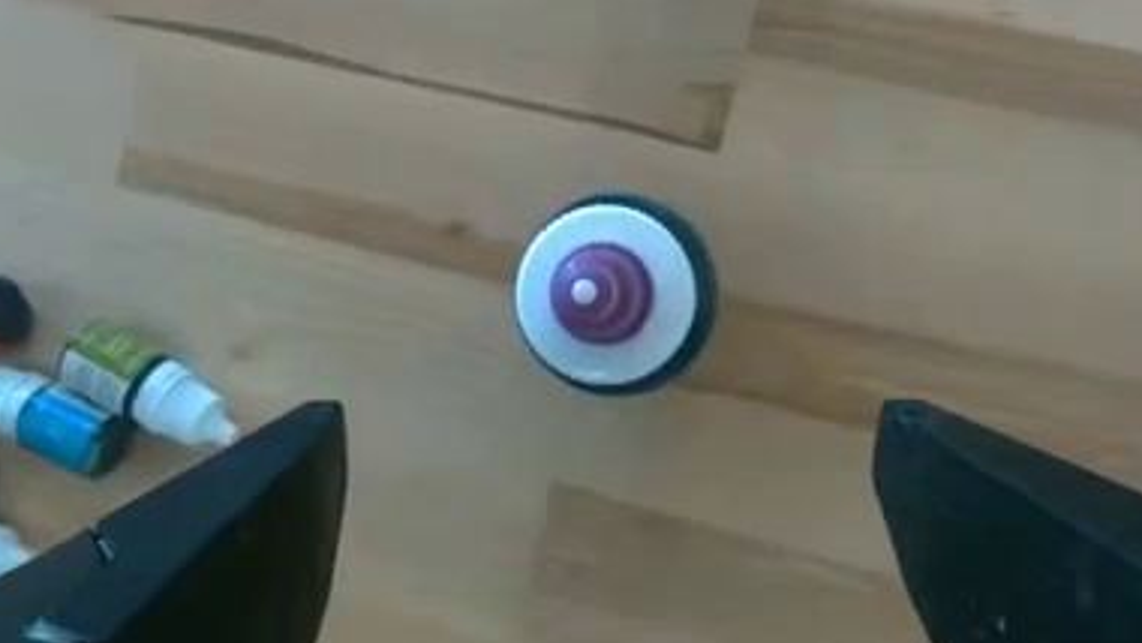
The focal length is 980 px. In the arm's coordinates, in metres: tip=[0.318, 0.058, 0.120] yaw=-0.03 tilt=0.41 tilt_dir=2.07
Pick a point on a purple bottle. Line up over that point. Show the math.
Purple bottle: pixel (611, 292)
Where the gripper would land: (707, 363)
Gap right in the picture ≈ -0.008 m
Gap up in the picture ≈ 0.018 m
Picture right, in the arm's axes = (cos(yaw), sin(yaw)) = (cos(-0.03), sin(-0.03)) = (1.000, -0.030)
Picture up, in the arm's axes = (-sin(yaw), cos(yaw)) = (0.030, 1.000)
Move = gap right × picture right + gap up × picture up = -0.008 × (1.000, -0.030) + 0.018 × (0.030, 1.000) = (-0.007, 0.018) m
Goal = tip + move = (0.318, 0.058) + (-0.007, 0.018) = (0.311, 0.076) m
Distance to move = √((-0.007)² + 0.018²) = 0.019 m
Lined up already (within 0.02 m)? 0.019 < 0.02, so yes
